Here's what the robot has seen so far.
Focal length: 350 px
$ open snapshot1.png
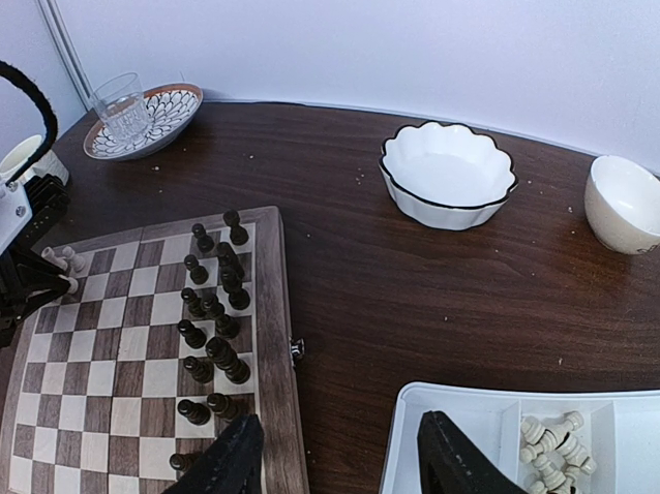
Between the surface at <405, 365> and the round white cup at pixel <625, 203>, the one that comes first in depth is the surface at <405, 365>.
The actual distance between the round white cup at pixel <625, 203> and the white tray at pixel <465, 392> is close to 12.2 inches.
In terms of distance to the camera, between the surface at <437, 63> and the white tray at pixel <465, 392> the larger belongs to the surface at <437, 63>.
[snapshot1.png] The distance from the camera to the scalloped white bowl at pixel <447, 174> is 14.4 inches.
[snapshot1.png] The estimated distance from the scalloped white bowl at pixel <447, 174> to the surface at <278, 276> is 8.5 inches.
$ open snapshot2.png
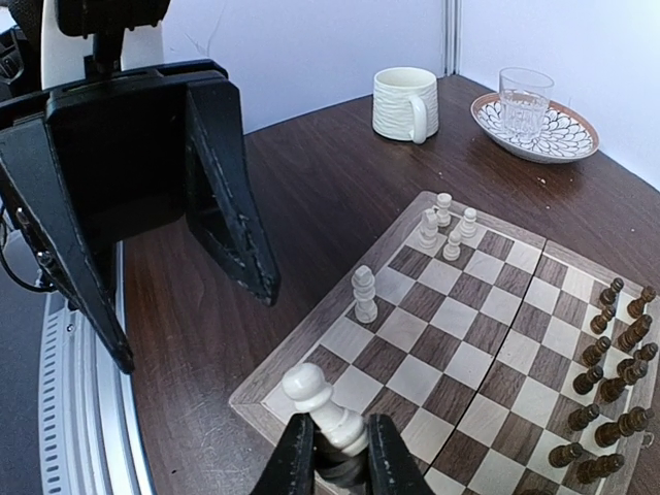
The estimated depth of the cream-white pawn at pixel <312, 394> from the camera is 3.2 inches.
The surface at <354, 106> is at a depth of 23.3 inches.
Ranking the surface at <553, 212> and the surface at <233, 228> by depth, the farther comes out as the surface at <553, 212>.
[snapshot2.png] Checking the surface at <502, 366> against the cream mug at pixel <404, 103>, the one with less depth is the surface at <502, 366>.
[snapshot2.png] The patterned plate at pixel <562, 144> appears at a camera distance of 17.3 inches.
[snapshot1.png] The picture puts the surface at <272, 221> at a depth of 12.5 inches.
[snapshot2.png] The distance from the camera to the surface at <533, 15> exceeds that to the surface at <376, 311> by 7.8 inches.
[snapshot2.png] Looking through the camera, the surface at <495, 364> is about 8.9 inches away.
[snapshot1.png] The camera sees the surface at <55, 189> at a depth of 7.2 inches.
